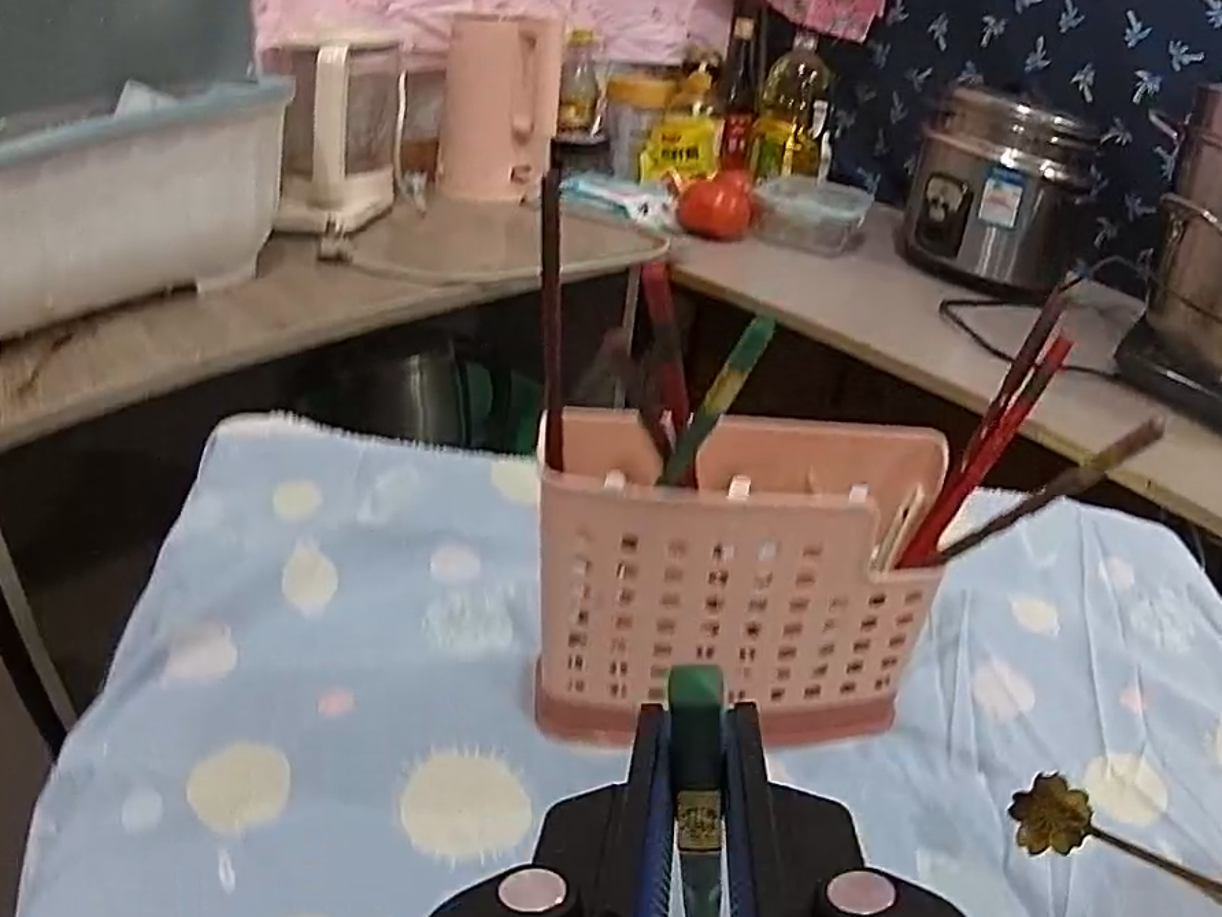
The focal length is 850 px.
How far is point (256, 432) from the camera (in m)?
0.55
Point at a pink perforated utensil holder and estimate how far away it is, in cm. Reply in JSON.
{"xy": [761, 585], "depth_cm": 35.7}
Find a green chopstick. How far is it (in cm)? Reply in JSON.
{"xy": [730, 374], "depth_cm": 29.0}
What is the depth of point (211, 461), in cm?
51.6
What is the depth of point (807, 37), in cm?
112.4
